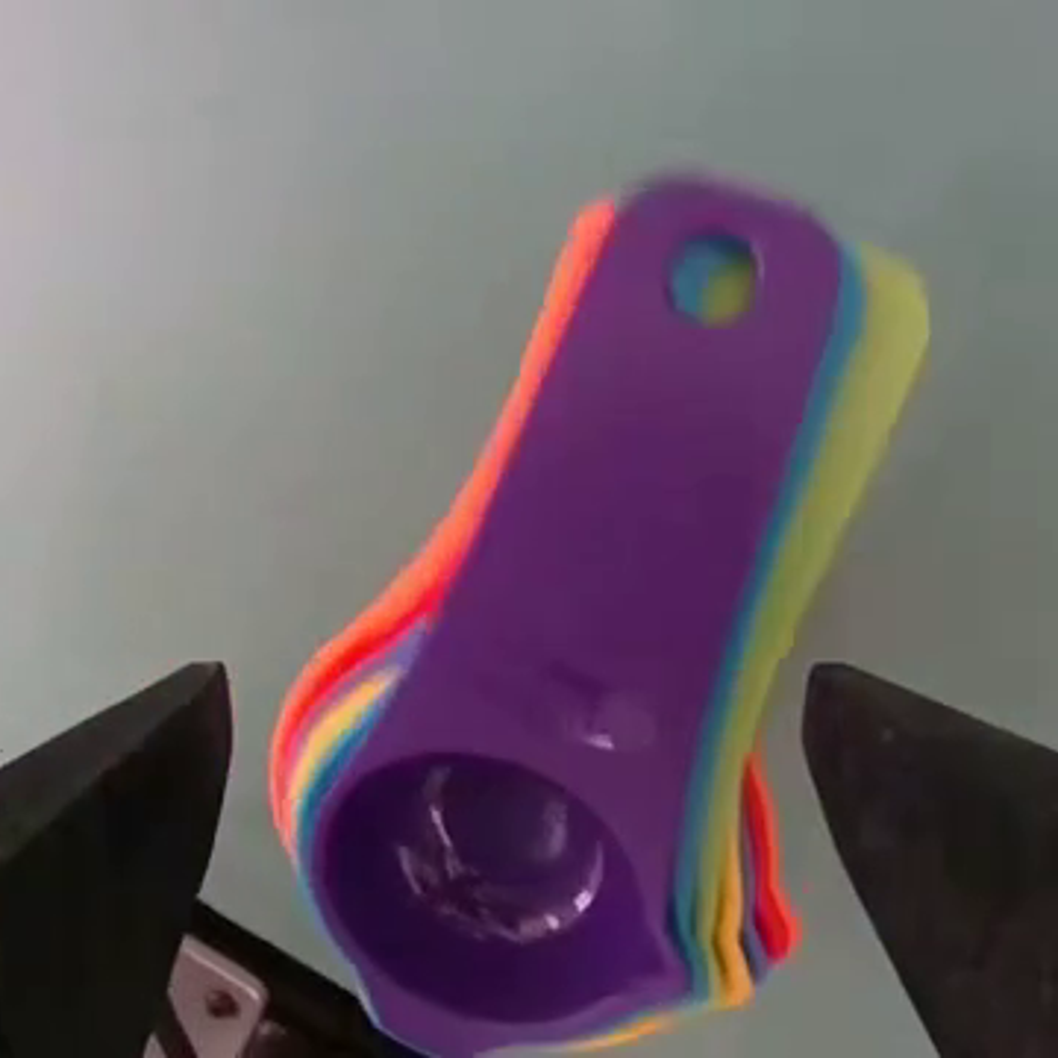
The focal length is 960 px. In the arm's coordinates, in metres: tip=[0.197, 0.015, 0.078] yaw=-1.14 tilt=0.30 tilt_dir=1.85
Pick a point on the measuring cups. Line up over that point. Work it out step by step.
Measuring cups: pixel (589, 636)
Where the gripper would land: (560, 626)
Error right in the image: about 0.005 m
Error up in the image: about -0.001 m
Image right, in the arm's axes = (cos(yaw), sin(yaw)) = (cos(-1.14), sin(-1.14)) = (0.418, -0.909)
Image up, in the arm's axes = (-sin(yaw), cos(yaw)) = (0.909, 0.418)
Move = error right * image right + error up * image up = 0.005 * (0.418, -0.909) + (-0.001) * (0.909, 0.418) = (0.001, -0.005) m
Goal = tip + move = (0.197, 0.015) + (0.001, -0.005) = (0.198, 0.010) m
Distance to move = sqrt(0.001^2 + (-0.005)^2) = 0.005 m
Already lined up (within 0.02 m)? 0.005 < 0.02, so yes
